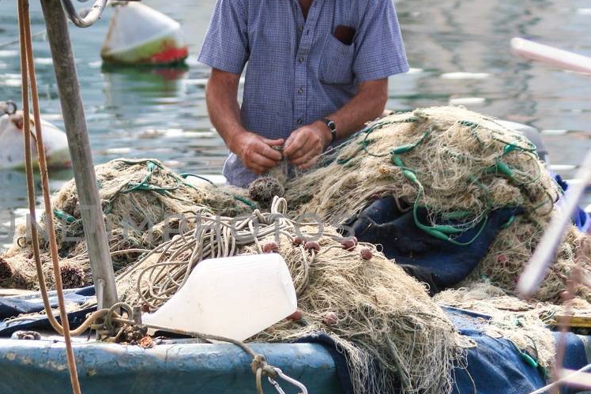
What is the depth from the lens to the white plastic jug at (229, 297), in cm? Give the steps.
Edges: (142, 316), (296, 296)
True size across the view ≈ 40.0 cm
Size in the image = sqrt((296 - 142)^2 + (316 - 296)^2) = 155 px
Focal length ≈ 3800 px
Depth = focal length * true size / size in the image = 3800 * 40.0 / 155 = 980.6 cm
